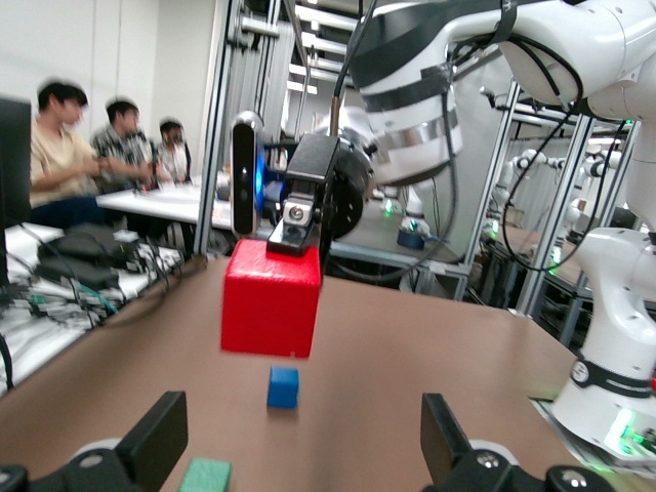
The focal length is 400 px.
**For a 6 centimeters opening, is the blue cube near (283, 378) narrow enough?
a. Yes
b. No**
a.

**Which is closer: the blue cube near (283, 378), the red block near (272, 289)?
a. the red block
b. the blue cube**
a.

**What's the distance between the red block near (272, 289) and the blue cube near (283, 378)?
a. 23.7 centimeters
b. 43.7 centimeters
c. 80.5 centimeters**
b.

